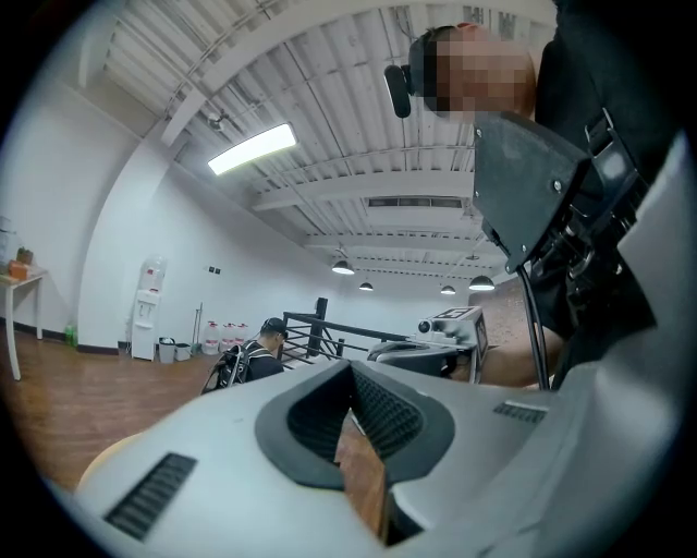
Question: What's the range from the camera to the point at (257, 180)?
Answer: Approximately 130.2 inches.

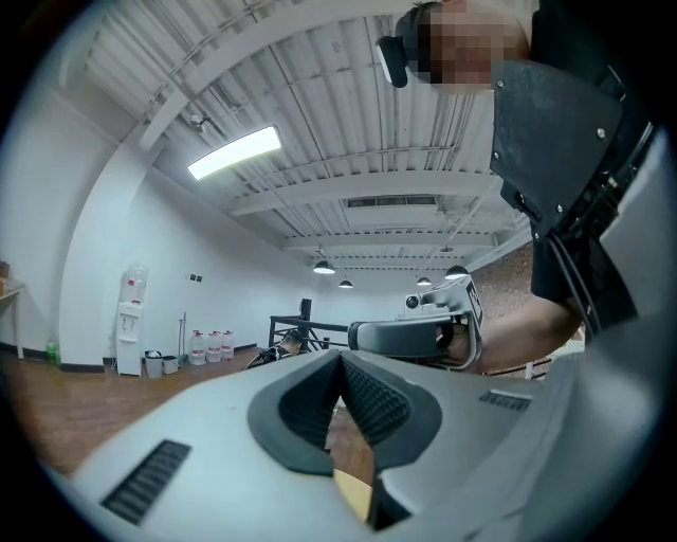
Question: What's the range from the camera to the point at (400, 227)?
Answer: Approximately 153.8 inches.

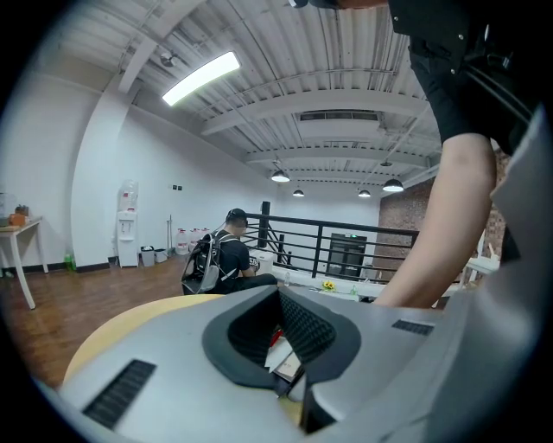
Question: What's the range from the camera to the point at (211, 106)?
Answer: Approximately 105.3 inches.

